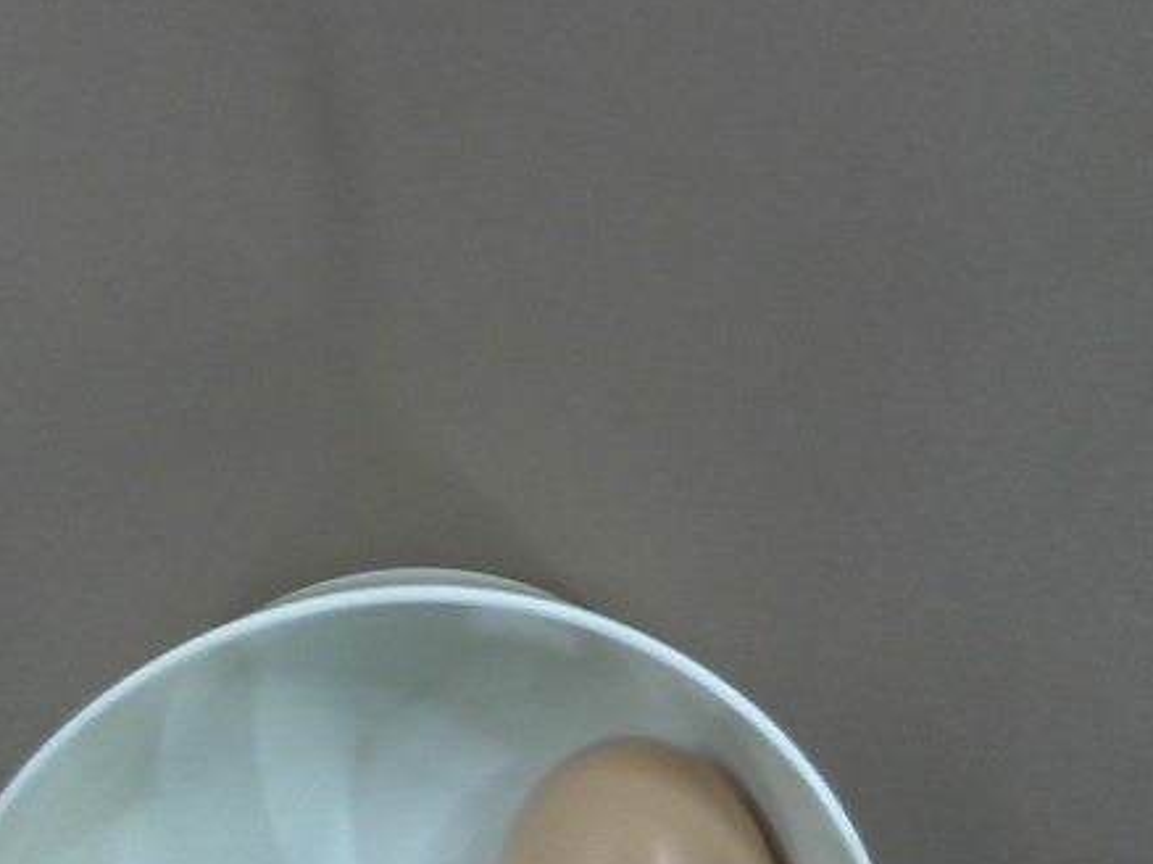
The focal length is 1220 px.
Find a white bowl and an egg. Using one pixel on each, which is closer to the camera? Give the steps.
White bowl: at (317, 770), depth ≈ 18.4 cm
Egg: at (633, 857), depth ≈ 16.2 cm
Comparison: 16.2 < 18.4
Closer: egg
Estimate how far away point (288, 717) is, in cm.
18.1
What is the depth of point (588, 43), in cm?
18.2
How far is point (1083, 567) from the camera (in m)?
0.193
